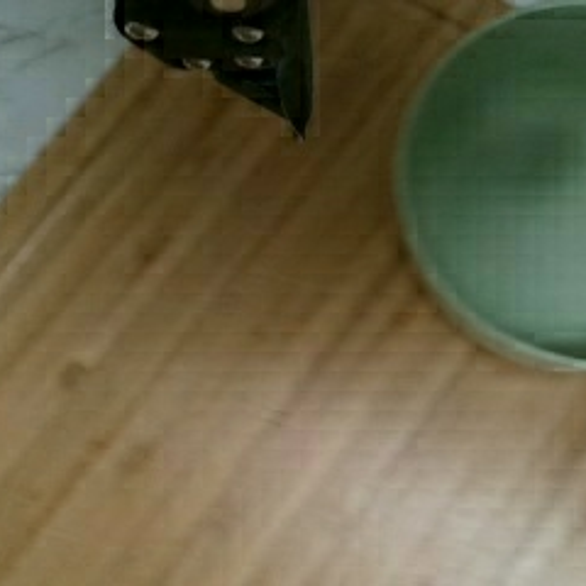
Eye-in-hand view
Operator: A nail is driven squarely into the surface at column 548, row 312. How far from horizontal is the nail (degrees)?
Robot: 87
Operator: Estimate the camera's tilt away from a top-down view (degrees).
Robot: 13
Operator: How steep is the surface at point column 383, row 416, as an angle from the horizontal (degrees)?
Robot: 0
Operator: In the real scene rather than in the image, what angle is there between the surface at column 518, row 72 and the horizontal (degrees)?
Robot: 79
